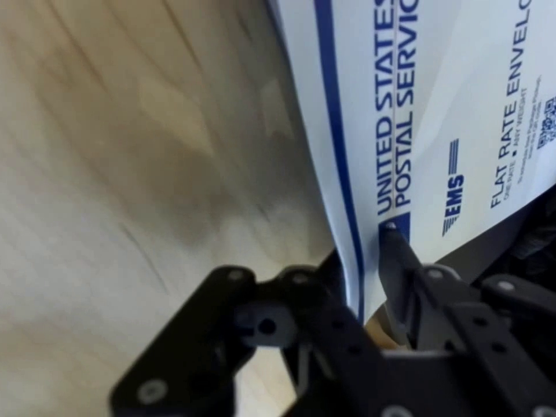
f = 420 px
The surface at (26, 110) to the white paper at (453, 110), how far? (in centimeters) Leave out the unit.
13.5

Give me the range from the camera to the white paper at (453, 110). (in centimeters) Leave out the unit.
15.4

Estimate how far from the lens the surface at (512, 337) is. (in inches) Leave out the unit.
3.6

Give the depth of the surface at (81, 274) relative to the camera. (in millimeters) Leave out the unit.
125

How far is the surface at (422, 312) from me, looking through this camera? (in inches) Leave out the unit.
4.6

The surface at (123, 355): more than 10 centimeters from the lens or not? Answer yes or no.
Yes

